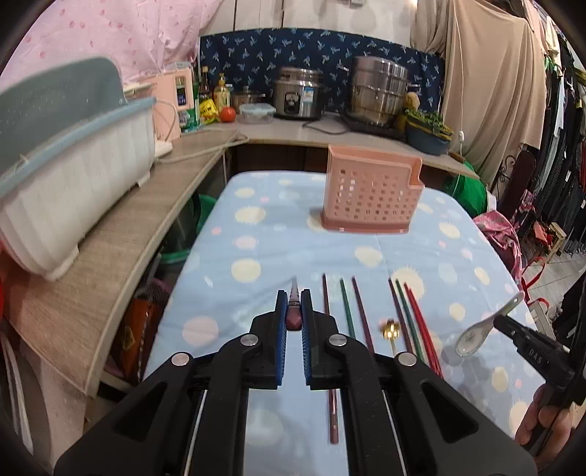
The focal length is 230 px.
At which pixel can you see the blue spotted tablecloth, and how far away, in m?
(278, 252), 0.368 m

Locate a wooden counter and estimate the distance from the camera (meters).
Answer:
[121,238], 0.272 meters

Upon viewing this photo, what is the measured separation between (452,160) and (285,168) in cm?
81.3

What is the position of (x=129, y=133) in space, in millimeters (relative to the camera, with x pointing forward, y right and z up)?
(286, -288, 183)

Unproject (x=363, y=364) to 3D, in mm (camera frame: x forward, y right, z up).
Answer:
(60, 22, -40)

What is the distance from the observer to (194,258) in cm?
34.6

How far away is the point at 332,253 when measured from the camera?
373mm

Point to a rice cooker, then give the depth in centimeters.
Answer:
(299, 97), 86.3 centimeters

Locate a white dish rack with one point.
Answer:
(73, 175)

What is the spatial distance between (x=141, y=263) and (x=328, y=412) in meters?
0.291

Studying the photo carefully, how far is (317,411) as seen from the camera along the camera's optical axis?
0.620 feet

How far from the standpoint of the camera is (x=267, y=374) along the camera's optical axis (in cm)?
6.2

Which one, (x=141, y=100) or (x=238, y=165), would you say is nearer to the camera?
(x=141, y=100)

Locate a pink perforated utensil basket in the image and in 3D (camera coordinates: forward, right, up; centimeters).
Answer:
(371, 197), at (37.5, 13.7, 7.0)

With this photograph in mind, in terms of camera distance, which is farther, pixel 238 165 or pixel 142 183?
pixel 238 165

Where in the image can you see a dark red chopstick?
[293, 305]

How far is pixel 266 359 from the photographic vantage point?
2.69 inches

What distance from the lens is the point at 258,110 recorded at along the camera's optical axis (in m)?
0.831

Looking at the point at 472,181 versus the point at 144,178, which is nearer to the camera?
the point at 144,178

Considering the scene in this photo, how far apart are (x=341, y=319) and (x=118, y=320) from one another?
28.2 centimetres

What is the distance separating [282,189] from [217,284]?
0.298 meters

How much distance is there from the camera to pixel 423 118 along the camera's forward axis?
2.428 ft

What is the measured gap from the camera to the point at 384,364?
2.52 inches
